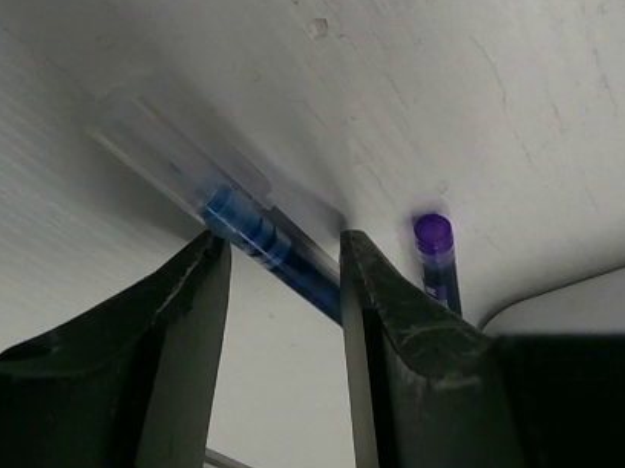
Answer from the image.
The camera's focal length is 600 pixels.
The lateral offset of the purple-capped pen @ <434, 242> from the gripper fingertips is 38 millimetres right.
